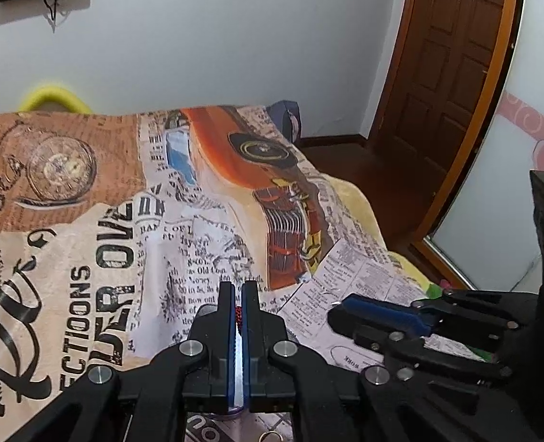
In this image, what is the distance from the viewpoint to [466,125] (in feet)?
4.69

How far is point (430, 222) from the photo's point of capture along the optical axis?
3.908 feet

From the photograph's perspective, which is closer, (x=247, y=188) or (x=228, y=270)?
(x=228, y=270)

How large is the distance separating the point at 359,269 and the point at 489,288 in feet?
3.65

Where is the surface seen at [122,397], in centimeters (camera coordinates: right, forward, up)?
(-3.5, 5.6, -4.4)

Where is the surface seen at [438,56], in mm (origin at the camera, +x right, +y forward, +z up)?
(1085, 1431, 1021)

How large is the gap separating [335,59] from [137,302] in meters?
1.82

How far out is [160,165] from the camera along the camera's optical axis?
1.757 feet

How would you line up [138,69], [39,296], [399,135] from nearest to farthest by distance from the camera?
[39,296] < [138,69] < [399,135]

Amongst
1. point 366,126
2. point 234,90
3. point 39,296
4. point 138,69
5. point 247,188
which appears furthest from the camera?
point 366,126

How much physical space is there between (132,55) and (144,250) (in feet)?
3.68

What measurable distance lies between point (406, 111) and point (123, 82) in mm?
1729

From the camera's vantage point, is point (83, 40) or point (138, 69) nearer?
point (83, 40)

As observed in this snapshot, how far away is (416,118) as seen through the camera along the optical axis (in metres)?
1.73

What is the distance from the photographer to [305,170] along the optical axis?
0.59 m

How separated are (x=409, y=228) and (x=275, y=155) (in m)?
1.18

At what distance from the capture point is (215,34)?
114.0 centimetres

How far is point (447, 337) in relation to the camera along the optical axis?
0.461ft

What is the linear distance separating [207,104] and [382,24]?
4.490ft

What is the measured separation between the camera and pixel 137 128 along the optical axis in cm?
62.6

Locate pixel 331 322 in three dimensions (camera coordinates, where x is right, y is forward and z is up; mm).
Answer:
(36, 164, -59)

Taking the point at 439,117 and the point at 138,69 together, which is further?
the point at 439,117

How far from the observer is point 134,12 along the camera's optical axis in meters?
0.88
